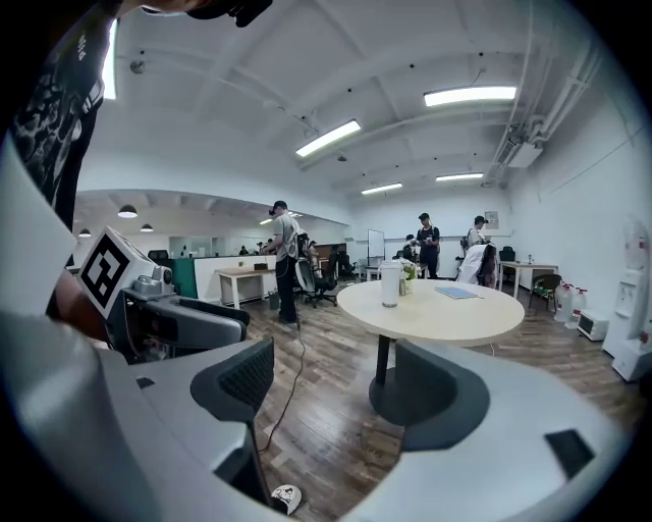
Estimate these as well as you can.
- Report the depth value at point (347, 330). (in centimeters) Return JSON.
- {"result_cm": 192}
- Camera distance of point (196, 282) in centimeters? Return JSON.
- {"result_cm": 224}
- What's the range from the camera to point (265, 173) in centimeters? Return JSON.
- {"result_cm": 328}
